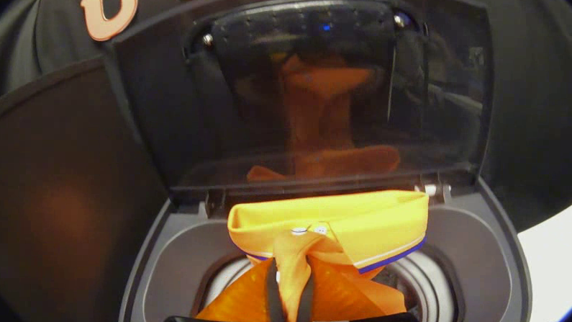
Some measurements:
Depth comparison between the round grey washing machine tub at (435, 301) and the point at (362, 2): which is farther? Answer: round grey washing machine tub at (435, 301)
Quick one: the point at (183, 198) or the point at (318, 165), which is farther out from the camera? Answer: point at (183, 198)
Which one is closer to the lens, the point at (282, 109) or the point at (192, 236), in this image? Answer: point at (282, 109)
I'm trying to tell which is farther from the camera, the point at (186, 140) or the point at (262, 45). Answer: point at (186, 140)
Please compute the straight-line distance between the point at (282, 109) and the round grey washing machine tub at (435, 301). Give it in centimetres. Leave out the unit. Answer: 28.3
